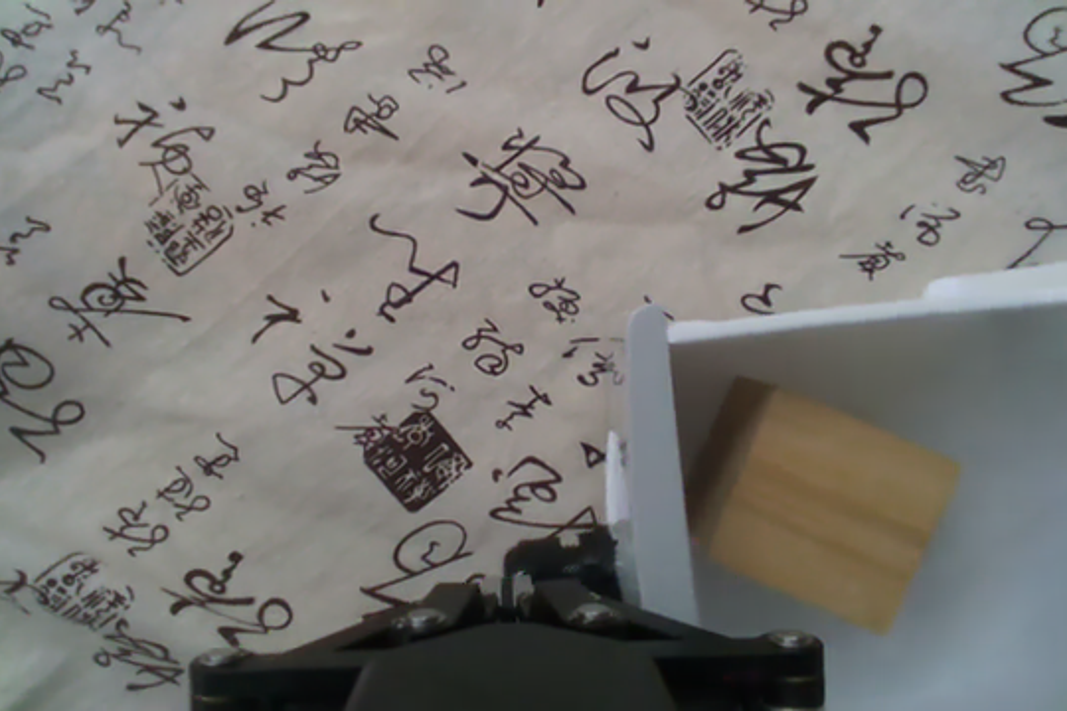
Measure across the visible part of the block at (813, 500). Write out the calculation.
True size ≈ 5.7 cm
Opposite edges: (776, 587), (850, 417)
Size in pixels = sqrt((850 - 776)^2 + (587 - 417)^2) = 185 px
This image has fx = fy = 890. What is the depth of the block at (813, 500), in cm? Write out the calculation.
Depth = focal length * true size / size in pixels = 890 * 5.7 / 185 = 27.4 cm
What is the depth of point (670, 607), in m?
0.250
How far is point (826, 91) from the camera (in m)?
0.335
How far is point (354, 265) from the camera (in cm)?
33.0
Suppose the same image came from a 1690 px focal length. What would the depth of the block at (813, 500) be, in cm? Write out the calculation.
Depth = focal length * true size / size in pixels = 1690 * 5.7 / 185 = 52.1 cm
